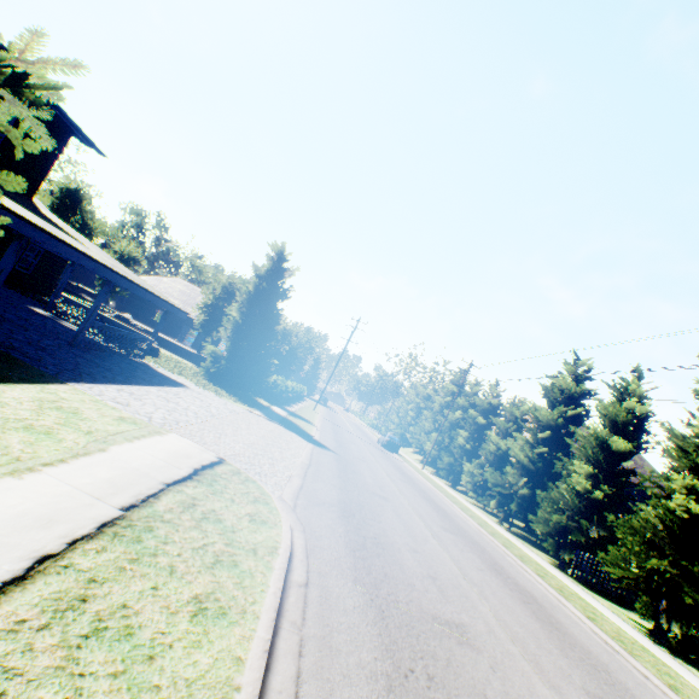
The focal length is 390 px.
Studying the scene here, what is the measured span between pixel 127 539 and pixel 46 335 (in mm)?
12188

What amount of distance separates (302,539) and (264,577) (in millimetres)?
2081

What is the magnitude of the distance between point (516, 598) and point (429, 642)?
5.77 metres

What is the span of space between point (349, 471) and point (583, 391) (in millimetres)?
17371

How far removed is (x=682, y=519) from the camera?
13407 millimetres

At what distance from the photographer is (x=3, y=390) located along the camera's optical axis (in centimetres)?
682

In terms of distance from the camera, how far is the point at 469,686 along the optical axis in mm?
4752

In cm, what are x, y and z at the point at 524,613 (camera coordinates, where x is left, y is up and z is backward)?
(-401, -609, -874)

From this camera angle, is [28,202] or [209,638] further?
[28,202]

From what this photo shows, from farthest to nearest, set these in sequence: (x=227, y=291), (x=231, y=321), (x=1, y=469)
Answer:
1. (x=227, y=291)
2. (x=231, y=321)
3. (x=1, y=469)

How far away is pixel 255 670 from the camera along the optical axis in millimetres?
3217

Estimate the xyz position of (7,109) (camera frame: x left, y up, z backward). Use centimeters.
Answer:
(284, 199, -325)

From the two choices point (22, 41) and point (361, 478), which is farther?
point (361, 478)

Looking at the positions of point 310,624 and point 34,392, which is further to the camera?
point 34,392

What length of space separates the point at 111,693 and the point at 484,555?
12.9 m

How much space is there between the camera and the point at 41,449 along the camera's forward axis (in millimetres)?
5367

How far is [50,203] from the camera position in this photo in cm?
3048

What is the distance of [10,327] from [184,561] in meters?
11.5

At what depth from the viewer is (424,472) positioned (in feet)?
113

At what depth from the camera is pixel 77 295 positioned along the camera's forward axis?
29.6 metres

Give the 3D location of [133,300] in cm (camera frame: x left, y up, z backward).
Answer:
(2773, 623, -4963)

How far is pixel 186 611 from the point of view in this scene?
11.5 ft

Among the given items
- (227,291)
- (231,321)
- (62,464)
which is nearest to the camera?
(62,464)
